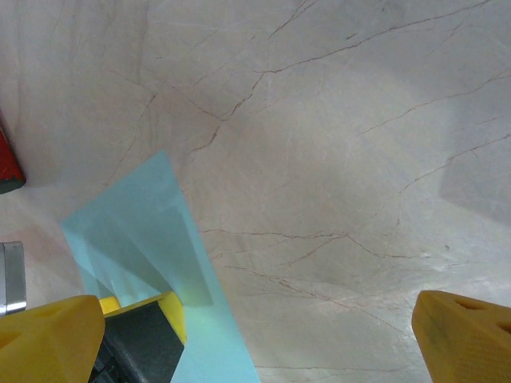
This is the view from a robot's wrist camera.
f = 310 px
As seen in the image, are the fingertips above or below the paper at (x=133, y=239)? below
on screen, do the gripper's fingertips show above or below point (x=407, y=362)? above
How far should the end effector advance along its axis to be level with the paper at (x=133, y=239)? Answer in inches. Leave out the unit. 5.5
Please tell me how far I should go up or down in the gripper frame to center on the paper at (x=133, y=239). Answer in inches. down 2.8
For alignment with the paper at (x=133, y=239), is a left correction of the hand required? yes
